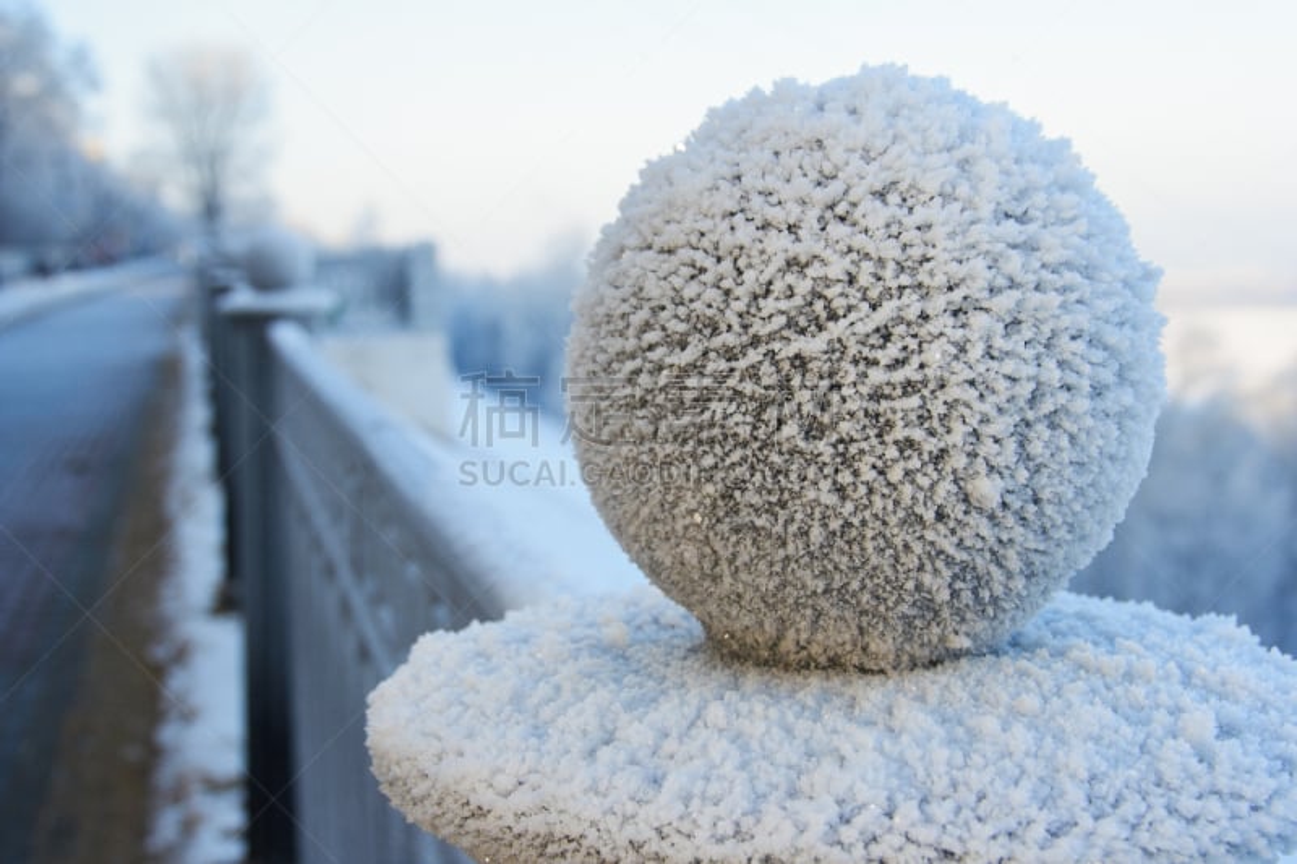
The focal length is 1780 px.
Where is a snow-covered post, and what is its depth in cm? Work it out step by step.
Pixel: (261, 545)
Edges: (256, 292), (271, 861)
Size in the image = √((271 − 256)² + (861 − 292)²) = 569 px
Real size ≈ 100.0 cm
Depth = focal length × real size ÷ size in the image = 1780 × 100.0 ÷ 569 = 312.8 cm
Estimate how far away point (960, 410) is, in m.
1.26
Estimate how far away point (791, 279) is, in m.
1.27
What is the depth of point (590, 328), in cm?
132.2
